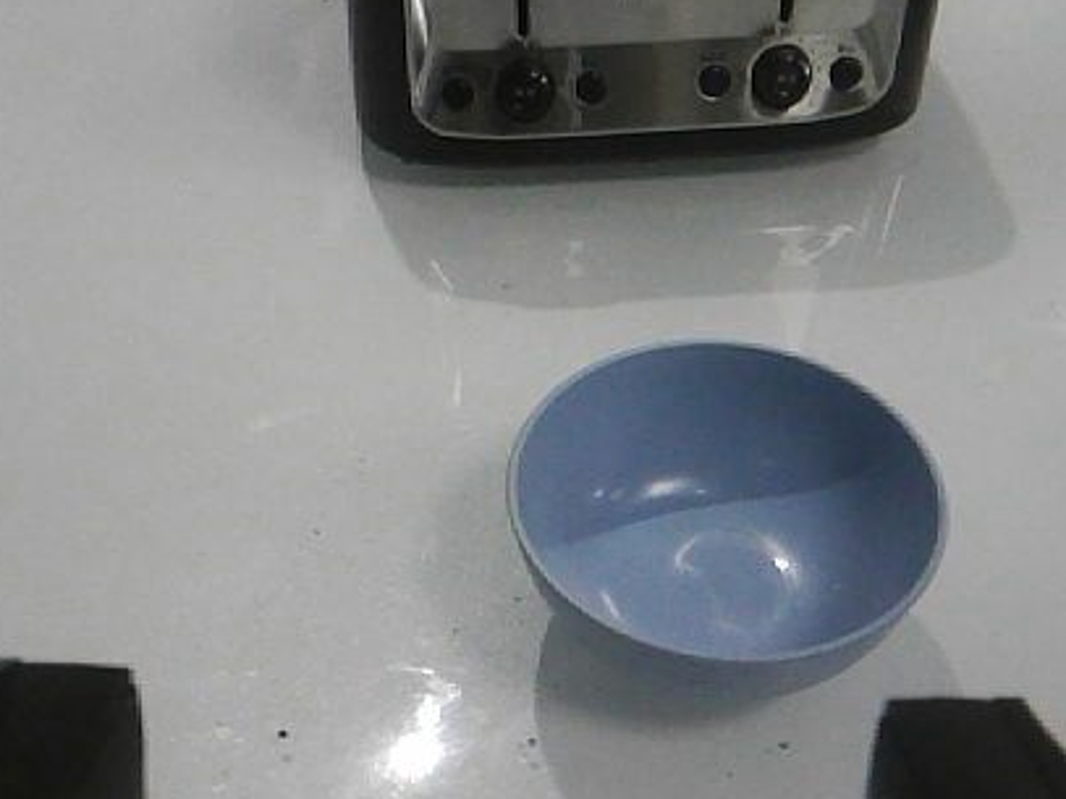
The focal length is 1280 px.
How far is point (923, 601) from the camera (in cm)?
43.7
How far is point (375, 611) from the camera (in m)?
0.437
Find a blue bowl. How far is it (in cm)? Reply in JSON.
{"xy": [726, 512], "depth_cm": 45.5}
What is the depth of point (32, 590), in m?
0.445
